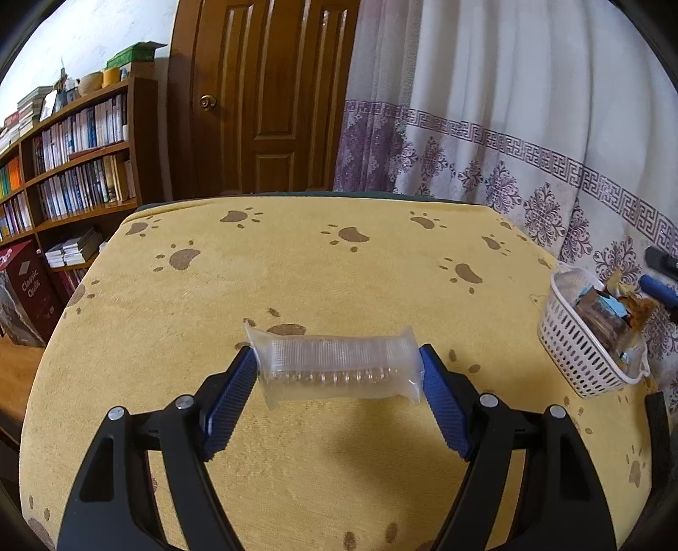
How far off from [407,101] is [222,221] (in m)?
0.694

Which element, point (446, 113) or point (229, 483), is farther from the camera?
point (446, 113)

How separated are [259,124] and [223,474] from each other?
1.213 meters

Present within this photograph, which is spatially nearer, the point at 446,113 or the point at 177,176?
the point at 446,113

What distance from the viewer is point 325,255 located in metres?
0.309

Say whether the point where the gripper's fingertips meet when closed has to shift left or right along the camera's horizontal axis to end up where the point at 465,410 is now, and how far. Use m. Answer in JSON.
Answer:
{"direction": "right", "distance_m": 0.041}

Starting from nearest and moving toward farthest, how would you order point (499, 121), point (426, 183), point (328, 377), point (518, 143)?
1. point (328, 377)
2. point (518, 143)
3. point (499, 121)
4. point (426, 183)

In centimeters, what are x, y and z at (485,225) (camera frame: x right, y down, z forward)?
(30.5, -11.2, 46.3)

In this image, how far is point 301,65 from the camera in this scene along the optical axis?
2.778ft

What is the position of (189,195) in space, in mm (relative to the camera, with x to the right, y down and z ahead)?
(-720, -413, 1084)

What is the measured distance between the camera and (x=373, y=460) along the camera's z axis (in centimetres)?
13.7

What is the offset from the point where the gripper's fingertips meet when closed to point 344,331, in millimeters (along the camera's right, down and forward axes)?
(7, 10, 93)

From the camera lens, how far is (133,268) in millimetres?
249

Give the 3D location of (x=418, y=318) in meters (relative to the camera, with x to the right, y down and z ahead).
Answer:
(0.079, 0.038, 0.244)

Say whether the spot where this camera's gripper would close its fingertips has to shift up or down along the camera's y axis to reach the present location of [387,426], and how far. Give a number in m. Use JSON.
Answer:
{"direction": "down", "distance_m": 0.067}

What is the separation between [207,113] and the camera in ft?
2.861

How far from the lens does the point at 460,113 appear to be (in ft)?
1.739

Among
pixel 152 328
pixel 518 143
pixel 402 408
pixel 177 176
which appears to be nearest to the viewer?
pixel 402 408

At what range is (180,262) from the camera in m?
0.268

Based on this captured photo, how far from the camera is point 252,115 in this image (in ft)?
3.088

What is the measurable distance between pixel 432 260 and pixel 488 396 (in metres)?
0.279

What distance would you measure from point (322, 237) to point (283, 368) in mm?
257

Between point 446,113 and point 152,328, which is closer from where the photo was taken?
point 152,328

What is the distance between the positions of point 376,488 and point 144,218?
475 mm

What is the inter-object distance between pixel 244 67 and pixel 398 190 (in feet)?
2.853

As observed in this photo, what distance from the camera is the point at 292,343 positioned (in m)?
0.112

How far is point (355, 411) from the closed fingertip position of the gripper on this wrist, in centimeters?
6.9
